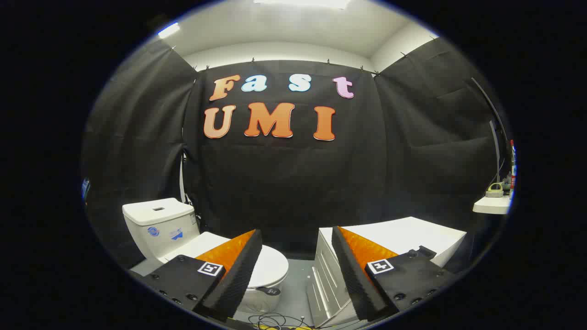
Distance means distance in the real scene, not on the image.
The vector from pixel (314, 82) to pixel (271, 149) has a length of 79.8 cm.
Along the camera's viewing axis, pixel (343, 156) is 111.3 cm out.
The direct distance between pixel (223, 144) and pixel (340, 101) works out to 107.7 cm.
Seen from the camera, pixel (179, 157) lies at a depth of 115.1 cm.
